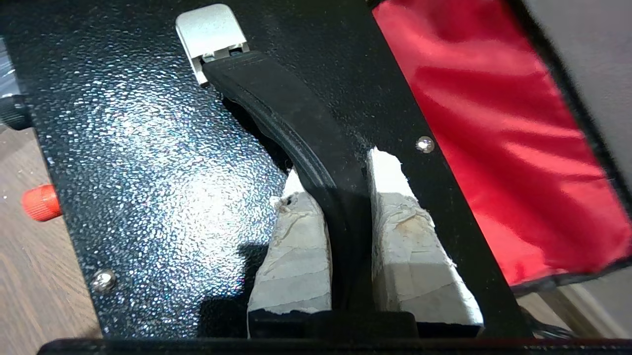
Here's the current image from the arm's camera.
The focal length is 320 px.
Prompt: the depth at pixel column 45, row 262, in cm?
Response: 45.7 centimetres.

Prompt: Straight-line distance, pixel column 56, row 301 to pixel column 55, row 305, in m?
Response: approx 0.005 metres

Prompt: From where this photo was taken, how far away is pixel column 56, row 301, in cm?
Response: Estimated at 44.4 centimetres.

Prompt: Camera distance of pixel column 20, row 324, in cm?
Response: About 43.4 centimetres.

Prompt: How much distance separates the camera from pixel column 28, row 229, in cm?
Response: Close to 46.9 centimetres.

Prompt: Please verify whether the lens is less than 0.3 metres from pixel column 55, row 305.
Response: no

